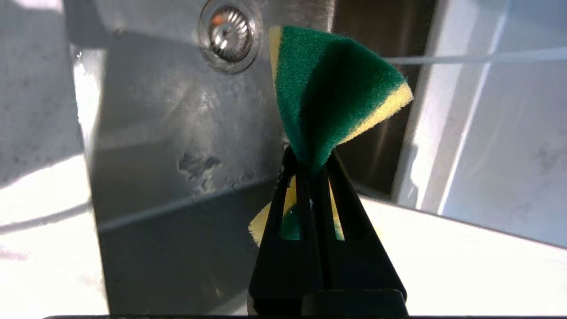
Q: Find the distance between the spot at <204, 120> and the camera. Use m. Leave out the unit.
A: 0.451
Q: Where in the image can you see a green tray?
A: Not visible
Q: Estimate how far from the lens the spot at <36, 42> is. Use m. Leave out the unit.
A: 0.134
